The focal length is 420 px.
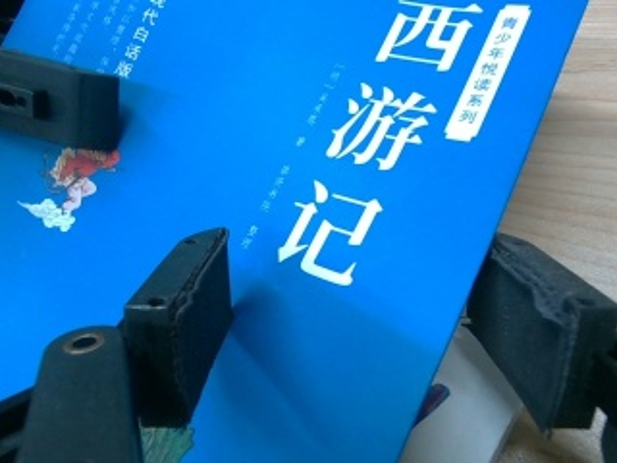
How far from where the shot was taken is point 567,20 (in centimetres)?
8.9

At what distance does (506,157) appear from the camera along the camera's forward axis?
85mm

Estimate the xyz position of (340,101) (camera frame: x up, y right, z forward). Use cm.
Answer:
(3.4, 0.8, 11.0)

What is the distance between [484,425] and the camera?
0.326 ft

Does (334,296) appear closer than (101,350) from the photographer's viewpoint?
No

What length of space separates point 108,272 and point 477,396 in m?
0.110

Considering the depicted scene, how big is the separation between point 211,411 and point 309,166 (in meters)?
0.062

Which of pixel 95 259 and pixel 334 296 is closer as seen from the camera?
pixel 334 296

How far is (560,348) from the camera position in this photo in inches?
2.55

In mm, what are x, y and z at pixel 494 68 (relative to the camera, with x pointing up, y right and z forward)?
(36, 41, 92)

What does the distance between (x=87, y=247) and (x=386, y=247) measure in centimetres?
10.8

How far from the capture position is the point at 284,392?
0.090 meters

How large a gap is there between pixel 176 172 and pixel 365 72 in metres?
0.071

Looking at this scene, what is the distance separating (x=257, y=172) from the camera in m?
0.117

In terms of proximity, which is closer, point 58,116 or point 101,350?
point 101,350

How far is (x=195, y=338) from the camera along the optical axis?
7.4 cm

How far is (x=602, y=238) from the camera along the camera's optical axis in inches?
4.68

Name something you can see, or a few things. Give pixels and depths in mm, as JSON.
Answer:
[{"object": "blue cover", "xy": [294, 193], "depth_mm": 103}]
